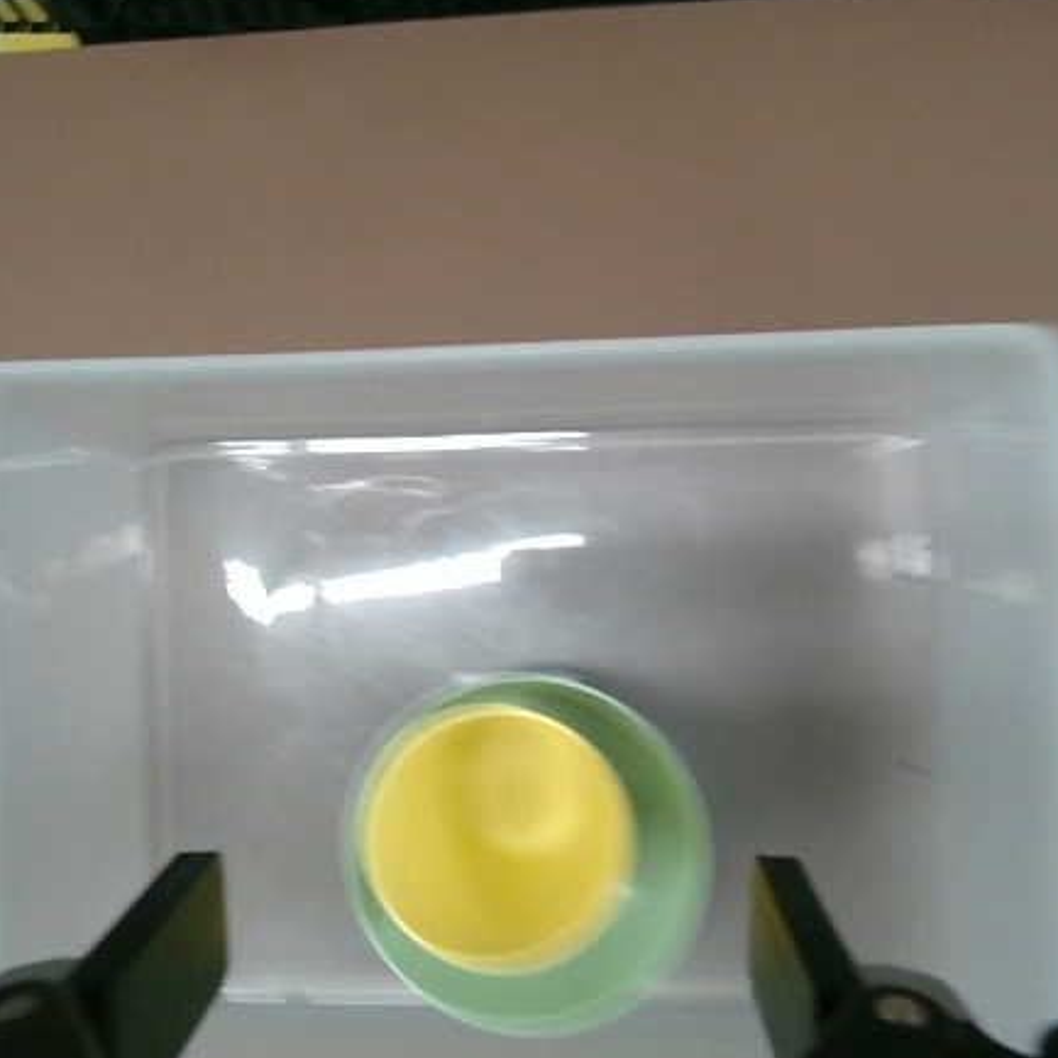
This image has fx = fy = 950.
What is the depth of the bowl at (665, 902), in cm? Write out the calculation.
Physical span: about 11.4 cm
Edge pixels: (440, 1008), (614, 699)
Span in the image = sqrt((614 - 440)^2 + (1008 - 699)^2) = 355 px
Depth = focal length * physical span / span in the image = 950 * 11.4 / 355 = 30.5 cm
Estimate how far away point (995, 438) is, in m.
0.300
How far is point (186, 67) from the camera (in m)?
0.376
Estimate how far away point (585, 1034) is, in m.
0.361
